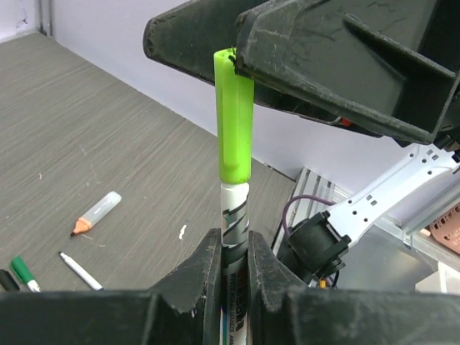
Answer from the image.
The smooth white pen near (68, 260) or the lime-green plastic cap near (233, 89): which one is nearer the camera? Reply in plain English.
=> The lime-green plastic cap is the nearer one.
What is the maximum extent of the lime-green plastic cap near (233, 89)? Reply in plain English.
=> I'd guess 1.6 inches.
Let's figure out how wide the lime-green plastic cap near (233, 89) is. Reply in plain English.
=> Probably around 0.4 inches.
